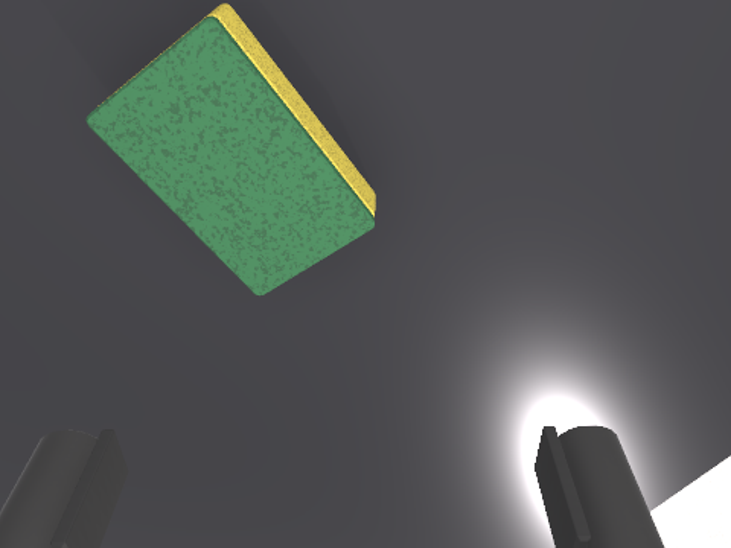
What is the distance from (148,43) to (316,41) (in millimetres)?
68

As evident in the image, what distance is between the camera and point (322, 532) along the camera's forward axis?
435 millimetres

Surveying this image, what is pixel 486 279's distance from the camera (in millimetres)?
314

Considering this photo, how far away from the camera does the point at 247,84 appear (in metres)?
0.232

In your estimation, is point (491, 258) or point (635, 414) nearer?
point (491, 258)

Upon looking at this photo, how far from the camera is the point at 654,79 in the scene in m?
0.257

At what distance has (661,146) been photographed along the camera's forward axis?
27.3 centimetres

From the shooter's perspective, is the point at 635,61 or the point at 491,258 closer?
the point at 635,61

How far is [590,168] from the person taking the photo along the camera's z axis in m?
0.279

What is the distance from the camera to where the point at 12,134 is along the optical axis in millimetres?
277

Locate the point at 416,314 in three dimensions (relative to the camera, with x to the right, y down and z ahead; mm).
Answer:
(27, 21, 328)

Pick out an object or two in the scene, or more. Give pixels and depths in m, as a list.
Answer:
- sponge [236,154]: 0.247 m

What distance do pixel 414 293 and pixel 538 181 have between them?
0.083 m

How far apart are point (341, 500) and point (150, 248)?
0.708 ft

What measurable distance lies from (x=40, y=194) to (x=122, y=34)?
0.090 meters

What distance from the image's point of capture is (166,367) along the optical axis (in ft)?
1.155

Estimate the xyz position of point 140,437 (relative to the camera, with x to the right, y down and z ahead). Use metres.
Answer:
(-0.138, 0.101, 0.385)

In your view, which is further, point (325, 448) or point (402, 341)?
point (325, 448)
